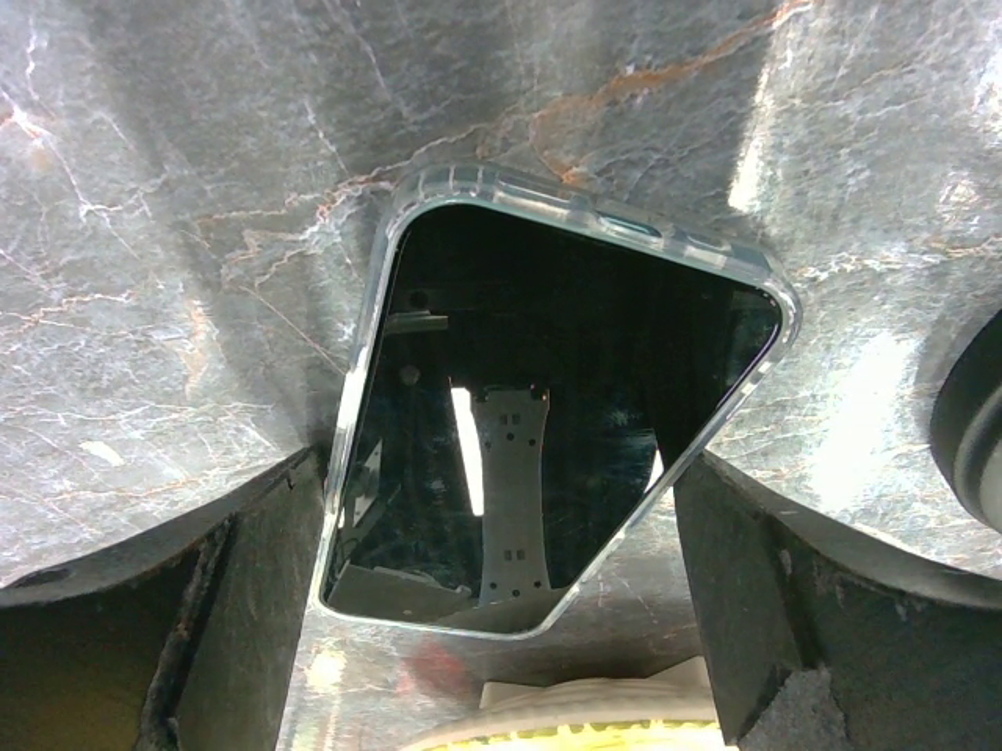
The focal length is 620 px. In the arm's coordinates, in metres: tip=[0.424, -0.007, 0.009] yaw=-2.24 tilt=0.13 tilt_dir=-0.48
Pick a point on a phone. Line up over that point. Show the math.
Phone: pixel (561, 340)
Spot straight below the gripper: (503, 454)
Gap right in the picture: about 0.012 m
Gap up in the picture: about 0.044 m
Picture right, in the arm's axes = (cos(yaw), sin(yaw)) = (cos(-2.24), sin(-2.24)) = (-0.620, -0.784)
Picture up, in the arm's axes = (-sin(yaw), cos(yaw)) = (0.784, -0.620)
Move = gap right * picture right + gap up * picture up = 0.012 * (-0.620, -0.784) + 0.044 * (0.784, -0.620) = (0.027, -0.037) m
Target = tip + move = (0.424, -0.007) + (0.027, -0.037) = (0.451, -0.044) m
Length of the move = sqrt(0.027^2 + (-0.037)^2) = 0.046 m
Lined up already (within 0.02 m)? 0.046 >= 0.02, so no
